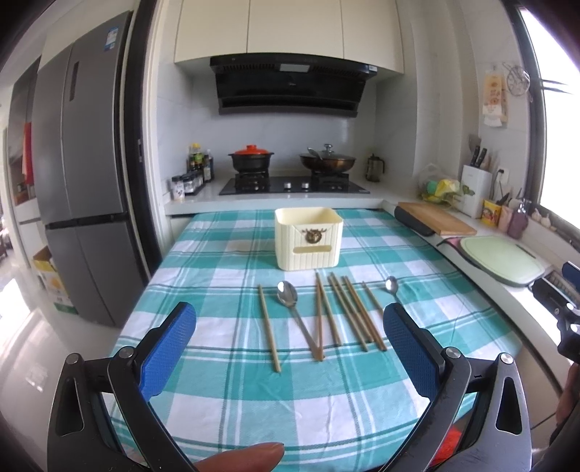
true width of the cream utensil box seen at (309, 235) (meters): 0.163
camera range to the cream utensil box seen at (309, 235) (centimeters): 52.5
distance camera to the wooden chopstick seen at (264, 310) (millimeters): 429
